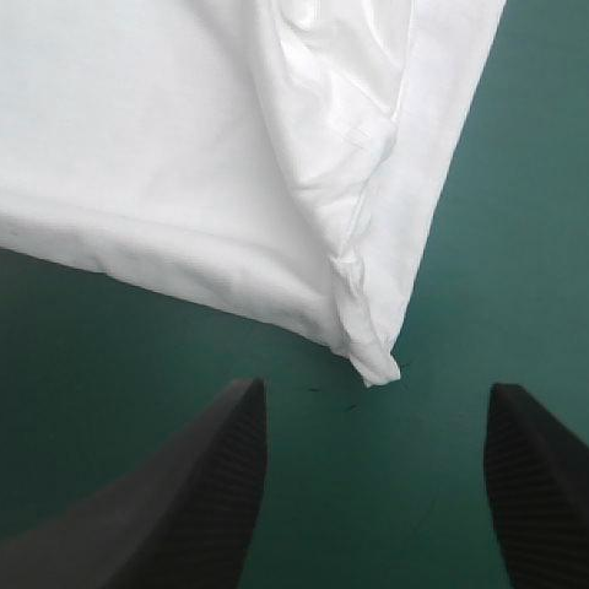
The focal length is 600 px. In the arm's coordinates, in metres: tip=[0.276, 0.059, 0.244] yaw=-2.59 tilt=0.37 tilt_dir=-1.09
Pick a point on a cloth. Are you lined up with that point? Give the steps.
Cloth: pixel (236, 156)
Where the gripper would land: (362, 341)
Offset right in the image ≈ -0.060 m
Offset up in the image ≈ 0.082 m
Image right, in the arm's axes = (cos(yaw), sin(yaw)) = (cos(-2.59), sin(-2.59)) = (-0.852, -0.524)
Image up, in the arm's axes = (-sin(yaw), cos(yaw)) = (0.524, -0.852)
Move = offset right · image right + offset up · image up = -0.060 · (-0.852, -0.524) + 0.082 · (0.524, -0.852) = (0.094, -0.038) m
Goal = tip + move = (0.276, 0.059) + (0.094, -0.038) = (0.370, 0.021) m
Distance to move = √(0.094² + (-0.038)²) = 0.101 m
Lined up (within 0.02 m)? 0.101 ≥ 0.02, so no
